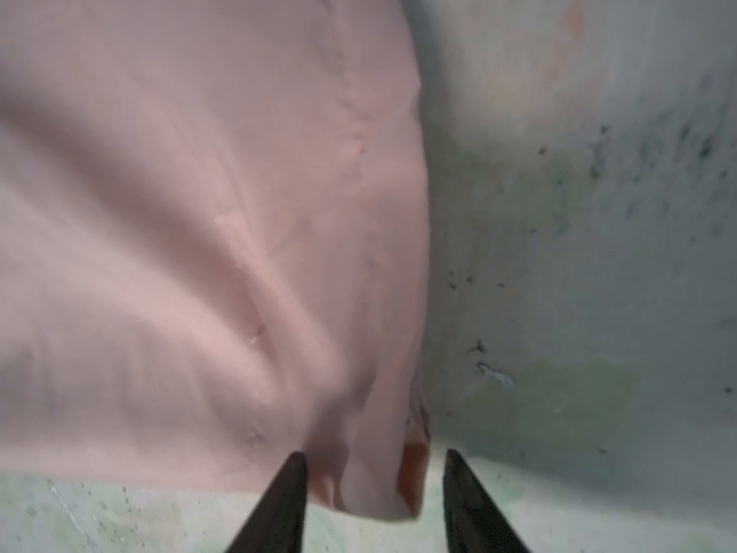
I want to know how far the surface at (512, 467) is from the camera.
It's about 9.7 cm away.
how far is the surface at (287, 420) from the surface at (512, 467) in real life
Around 7.8 cm, point to point.
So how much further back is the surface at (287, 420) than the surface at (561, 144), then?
The surface at (287, 420) sits 2.9 cm further back.
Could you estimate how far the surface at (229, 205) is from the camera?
The depth is 9.5 cm.
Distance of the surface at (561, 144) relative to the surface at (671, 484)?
About 9.5 cm, straight-line.
